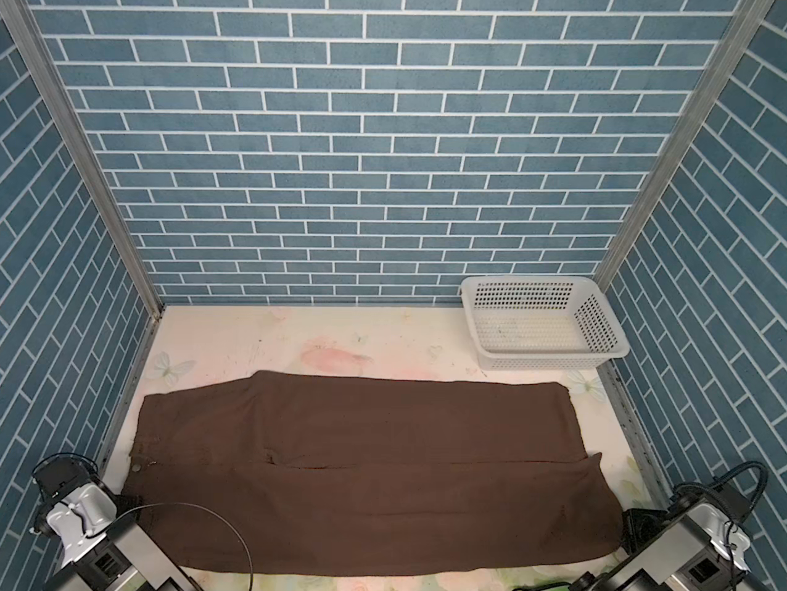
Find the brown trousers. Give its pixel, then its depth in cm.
(276, 473), 90.9 cm
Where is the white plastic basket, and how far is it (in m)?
(515, 322), 1.200 m
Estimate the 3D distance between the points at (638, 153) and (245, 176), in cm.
82.9
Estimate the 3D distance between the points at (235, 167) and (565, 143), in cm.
68.7
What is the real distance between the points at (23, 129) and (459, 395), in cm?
97.5
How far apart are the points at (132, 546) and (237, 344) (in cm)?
74.6
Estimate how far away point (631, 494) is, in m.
0.916
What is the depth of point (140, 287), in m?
1.198
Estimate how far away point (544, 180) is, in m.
0.994
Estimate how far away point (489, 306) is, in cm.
120.0
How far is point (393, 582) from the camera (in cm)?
80.4
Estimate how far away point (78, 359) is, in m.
0.922
